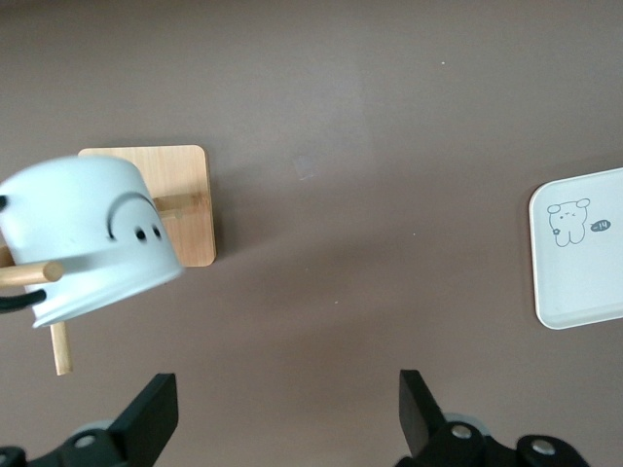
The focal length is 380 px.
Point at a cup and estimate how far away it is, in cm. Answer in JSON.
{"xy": [83, 213], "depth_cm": 22.1}
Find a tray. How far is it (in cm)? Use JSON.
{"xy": [576, 213], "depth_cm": 51.5}
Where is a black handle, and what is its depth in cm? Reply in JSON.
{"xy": [10, 304], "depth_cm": 20.6}
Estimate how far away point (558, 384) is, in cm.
57.5
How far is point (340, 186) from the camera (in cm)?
50.0
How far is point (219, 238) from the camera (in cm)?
51.0
